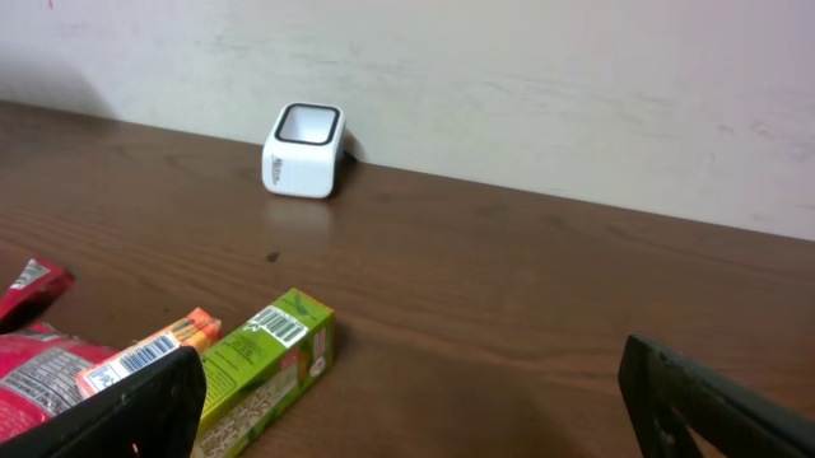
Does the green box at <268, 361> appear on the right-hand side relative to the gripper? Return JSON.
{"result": false}
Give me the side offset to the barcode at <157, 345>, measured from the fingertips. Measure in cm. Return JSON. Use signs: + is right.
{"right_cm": -13.7}
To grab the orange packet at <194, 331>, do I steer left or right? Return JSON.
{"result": "left"}
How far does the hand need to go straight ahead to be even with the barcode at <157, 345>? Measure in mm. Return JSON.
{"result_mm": 107}
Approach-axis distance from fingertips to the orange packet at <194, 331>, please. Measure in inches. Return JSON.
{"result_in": 4.8}
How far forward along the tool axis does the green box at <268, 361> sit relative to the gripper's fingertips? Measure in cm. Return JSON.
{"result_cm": 10.3}
